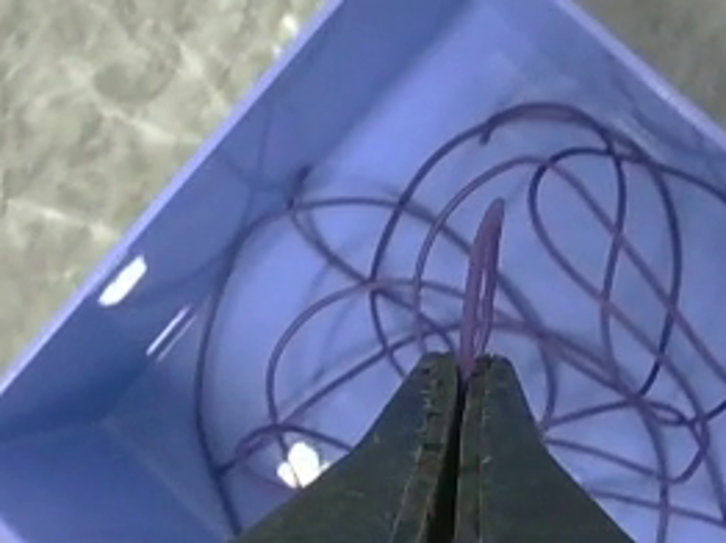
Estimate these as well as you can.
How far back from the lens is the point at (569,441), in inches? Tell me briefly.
11.3 inches.
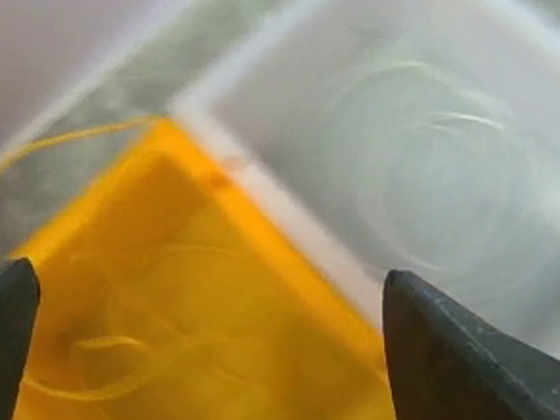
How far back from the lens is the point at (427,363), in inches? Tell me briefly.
4.7 inches.
